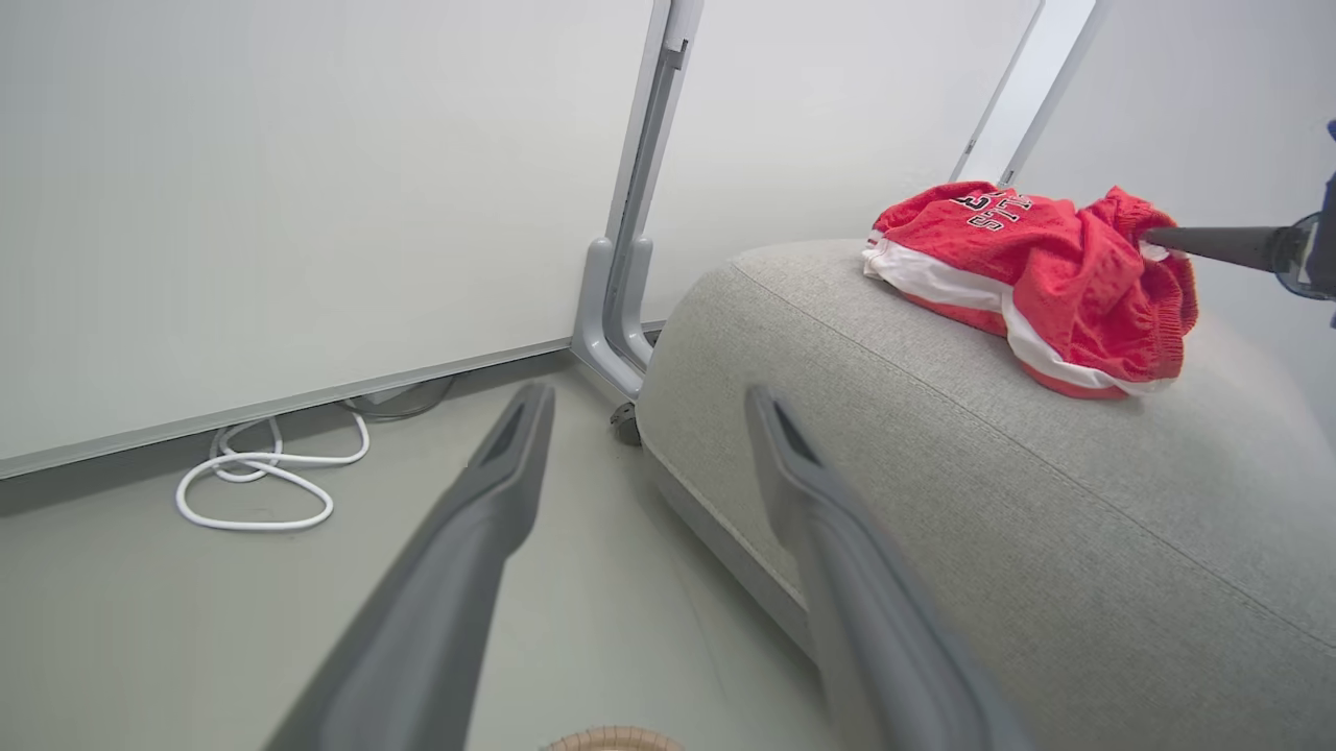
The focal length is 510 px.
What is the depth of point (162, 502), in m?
0.487
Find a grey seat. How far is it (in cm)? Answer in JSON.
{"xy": [1111, 528], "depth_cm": 28.5}
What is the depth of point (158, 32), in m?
0.334
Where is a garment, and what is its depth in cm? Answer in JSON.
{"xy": [1036, 269], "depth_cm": 35.3}
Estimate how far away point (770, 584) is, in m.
0.465
